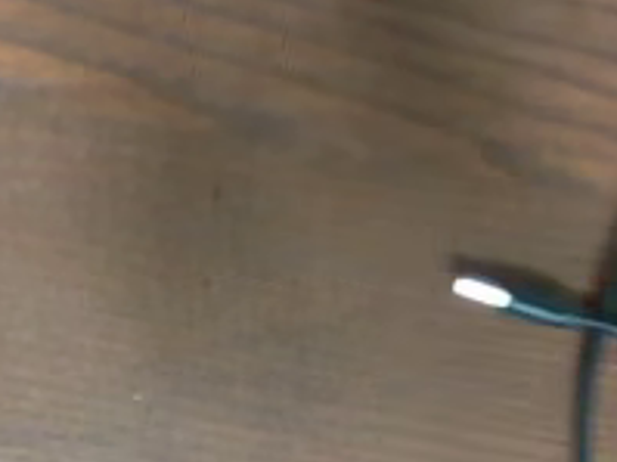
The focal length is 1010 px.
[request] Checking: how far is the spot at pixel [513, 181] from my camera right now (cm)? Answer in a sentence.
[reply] From where the picture was taken, the spot at pixel [513, 181] is about 32.1 cm away.
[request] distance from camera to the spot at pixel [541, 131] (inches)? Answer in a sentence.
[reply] The camera sees the spot at pixel [541, 131] at a depth of 12.8 in.
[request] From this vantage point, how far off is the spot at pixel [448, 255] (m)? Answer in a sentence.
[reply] The estimated depth of the spot at pixel [448, 255] from the camera is 0.313 m.
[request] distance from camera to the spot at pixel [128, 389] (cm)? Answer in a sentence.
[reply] The depth of the spot at pixel [128, 389] is 29.0 cm.
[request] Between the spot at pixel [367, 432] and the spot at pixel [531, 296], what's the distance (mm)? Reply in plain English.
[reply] Straight-line distance, the spot at pixel [367, 432] to the spot at pixel [531, 296]: 65 mm.
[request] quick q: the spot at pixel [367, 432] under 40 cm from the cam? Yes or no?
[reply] yes
